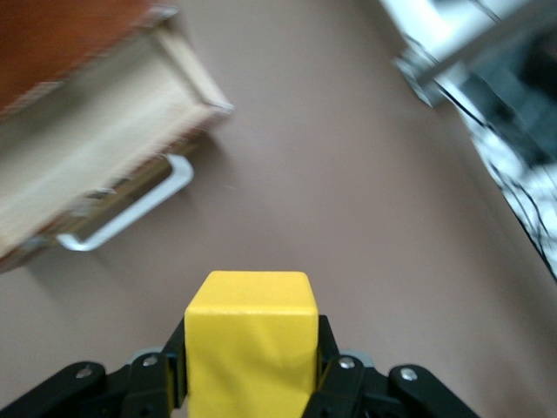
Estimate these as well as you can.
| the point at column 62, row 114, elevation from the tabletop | 128 mm |
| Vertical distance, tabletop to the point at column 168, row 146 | 176 mm |
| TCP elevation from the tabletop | 409 mm |
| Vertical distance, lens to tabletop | 572 mm |
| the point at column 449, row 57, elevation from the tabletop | 88 mm |
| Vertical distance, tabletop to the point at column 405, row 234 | 0 mm |
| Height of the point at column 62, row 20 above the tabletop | 210 mm |
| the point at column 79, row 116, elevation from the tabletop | 126 mm |
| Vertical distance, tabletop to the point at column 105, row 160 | 125 mm |
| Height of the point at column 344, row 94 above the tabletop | 0 mm |
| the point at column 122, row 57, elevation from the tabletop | 139 mm |
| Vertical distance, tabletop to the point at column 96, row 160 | 125 mm |
